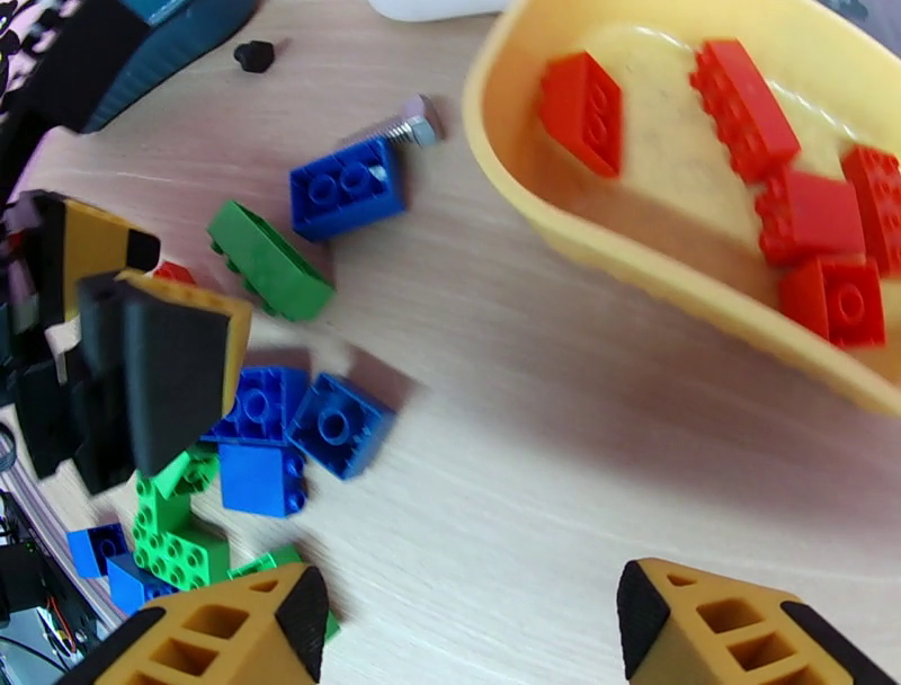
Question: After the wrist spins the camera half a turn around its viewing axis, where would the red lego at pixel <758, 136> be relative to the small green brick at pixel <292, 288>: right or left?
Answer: left

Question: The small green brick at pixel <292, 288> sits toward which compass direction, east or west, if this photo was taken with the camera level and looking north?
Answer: west

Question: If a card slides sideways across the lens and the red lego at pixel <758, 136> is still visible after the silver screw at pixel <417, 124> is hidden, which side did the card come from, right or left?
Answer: left

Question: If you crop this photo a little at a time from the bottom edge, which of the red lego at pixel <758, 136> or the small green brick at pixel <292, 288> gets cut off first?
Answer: the small green brick

